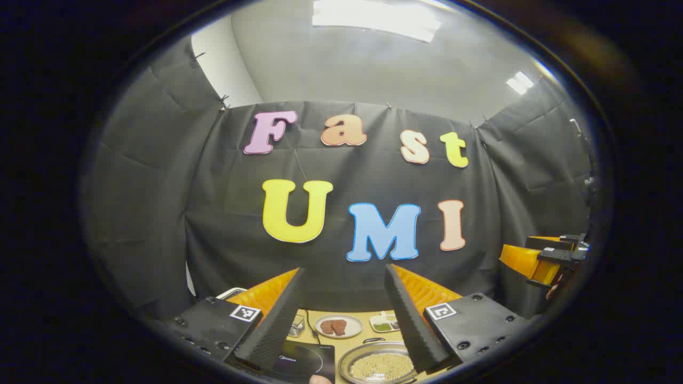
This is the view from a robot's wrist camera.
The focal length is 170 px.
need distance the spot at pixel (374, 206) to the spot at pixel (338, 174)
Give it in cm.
28.0
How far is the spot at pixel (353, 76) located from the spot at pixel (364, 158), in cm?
203.6
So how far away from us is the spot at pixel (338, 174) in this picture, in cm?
92.1
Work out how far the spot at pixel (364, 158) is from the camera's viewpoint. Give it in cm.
95.5
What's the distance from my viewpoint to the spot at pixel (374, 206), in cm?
87.7
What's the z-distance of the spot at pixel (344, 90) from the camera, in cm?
225.4
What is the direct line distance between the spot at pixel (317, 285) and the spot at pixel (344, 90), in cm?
283.6
